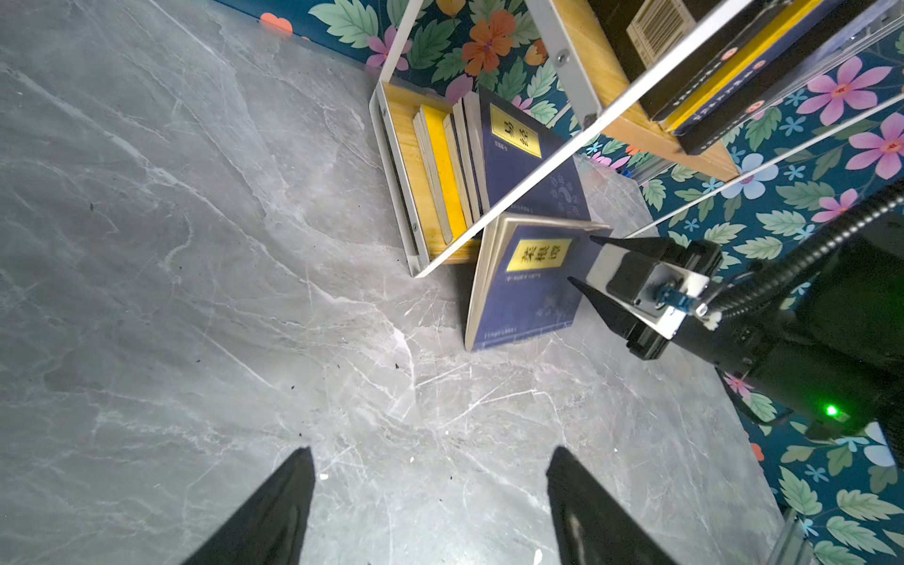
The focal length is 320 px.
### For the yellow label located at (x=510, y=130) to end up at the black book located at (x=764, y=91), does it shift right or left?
right

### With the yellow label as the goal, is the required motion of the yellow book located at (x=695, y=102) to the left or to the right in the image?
left

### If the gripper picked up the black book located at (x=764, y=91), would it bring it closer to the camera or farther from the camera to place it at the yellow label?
farther

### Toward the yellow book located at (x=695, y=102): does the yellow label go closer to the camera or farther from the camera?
closer

